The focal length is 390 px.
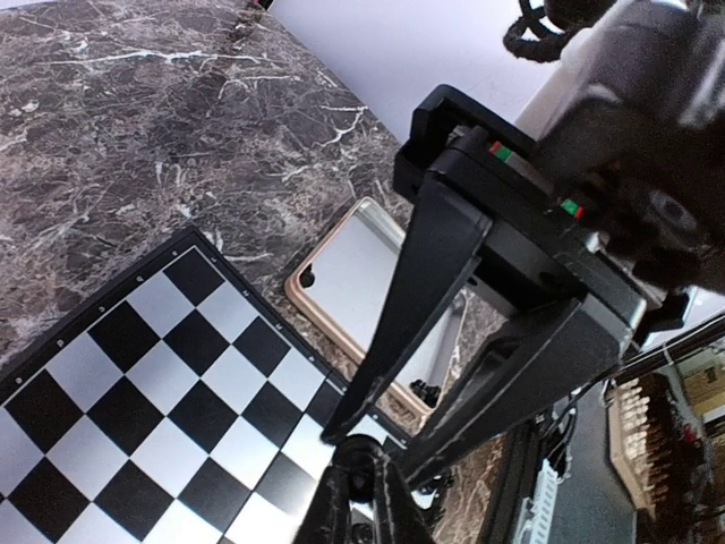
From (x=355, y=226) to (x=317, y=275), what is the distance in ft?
0.297

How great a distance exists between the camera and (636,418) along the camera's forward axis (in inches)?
23.22

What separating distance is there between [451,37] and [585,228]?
0.571m

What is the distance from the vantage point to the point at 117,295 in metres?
0.197

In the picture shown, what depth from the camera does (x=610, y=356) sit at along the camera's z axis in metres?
0.083

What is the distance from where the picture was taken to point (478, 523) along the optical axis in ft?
0.983

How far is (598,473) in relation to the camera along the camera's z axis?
0.491 meters

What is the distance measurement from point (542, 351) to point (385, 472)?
0.158 ft

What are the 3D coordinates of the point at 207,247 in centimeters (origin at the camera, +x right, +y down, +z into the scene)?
(-9.9, -1.8, 25.4)

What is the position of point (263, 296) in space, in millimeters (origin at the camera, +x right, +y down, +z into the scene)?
(-67, 17, 285)

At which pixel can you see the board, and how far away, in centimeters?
[135, 385], 18.0 centimeters

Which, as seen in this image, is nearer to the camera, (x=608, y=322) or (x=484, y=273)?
(x=608, y=322)

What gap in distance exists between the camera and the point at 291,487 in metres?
0.206

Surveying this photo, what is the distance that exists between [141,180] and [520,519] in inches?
18.89

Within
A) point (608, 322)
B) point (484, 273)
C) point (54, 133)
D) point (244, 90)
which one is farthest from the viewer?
point (244, 90)

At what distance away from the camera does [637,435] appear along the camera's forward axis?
55.7 centimetres

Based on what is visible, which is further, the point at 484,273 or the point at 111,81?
the point at 111,81

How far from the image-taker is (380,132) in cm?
54.8
